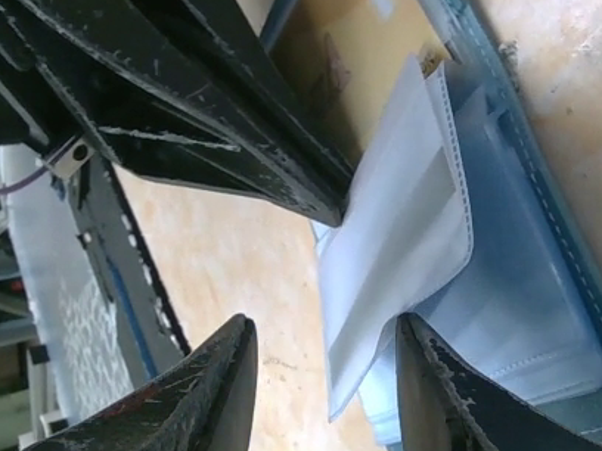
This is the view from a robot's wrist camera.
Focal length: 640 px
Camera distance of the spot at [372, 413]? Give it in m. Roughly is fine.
Roughly 0.20 m from the viewpoint.
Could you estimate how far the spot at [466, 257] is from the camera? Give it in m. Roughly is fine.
0.13 m from the camera.
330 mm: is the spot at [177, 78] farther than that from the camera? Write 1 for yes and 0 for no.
0
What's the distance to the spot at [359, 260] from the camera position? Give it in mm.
Approximately 175 mm.
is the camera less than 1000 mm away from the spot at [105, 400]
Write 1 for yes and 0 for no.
1
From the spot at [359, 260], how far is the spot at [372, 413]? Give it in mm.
My estimate is 56 mm.
